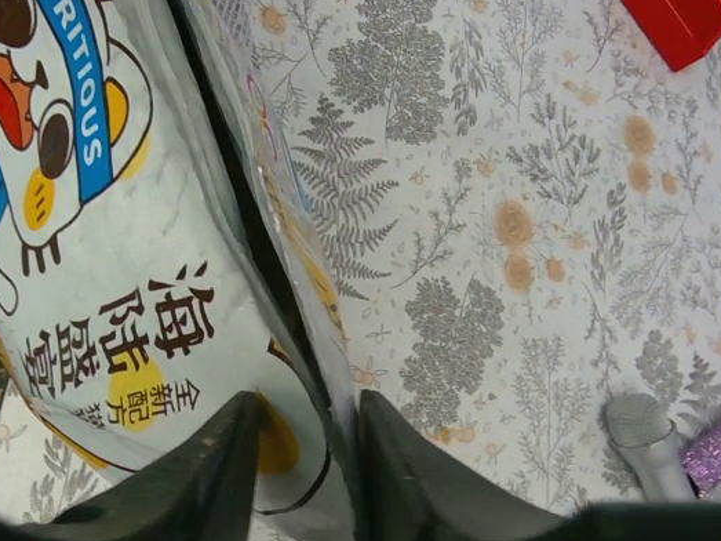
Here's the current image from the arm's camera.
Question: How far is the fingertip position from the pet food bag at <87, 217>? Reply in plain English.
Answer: Straight-line range from the fingertips to the pet food bag: 3.9 inches.

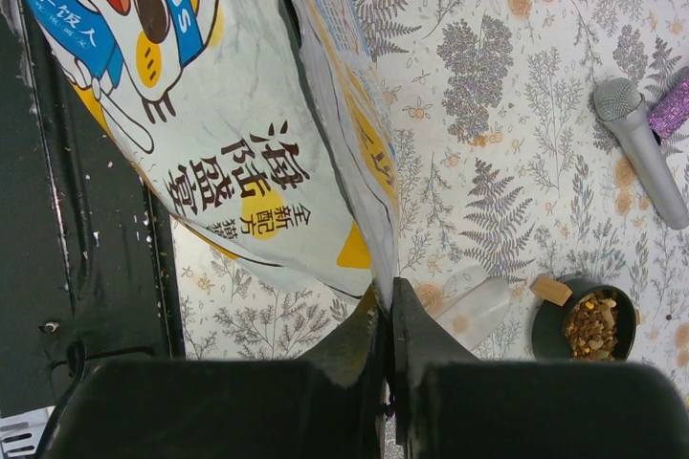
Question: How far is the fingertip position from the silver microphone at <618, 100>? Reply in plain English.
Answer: Straight-line range from the fingertips to the silver microphone at <618, 100>: 16.9 inches.

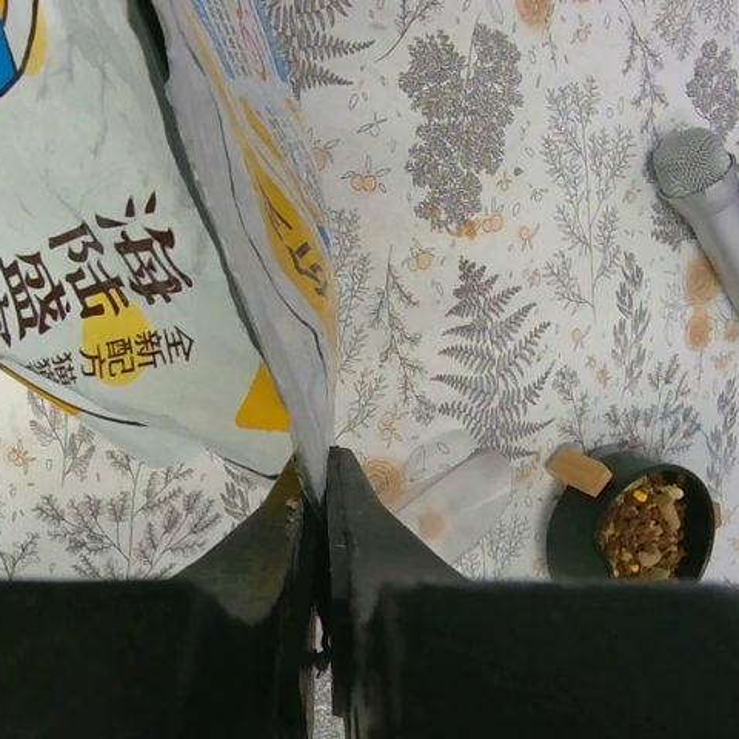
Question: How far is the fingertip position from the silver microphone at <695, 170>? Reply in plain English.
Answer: Straight-line range from the fingertips to the silver microphone at <695, 170>: 16.7 inches.

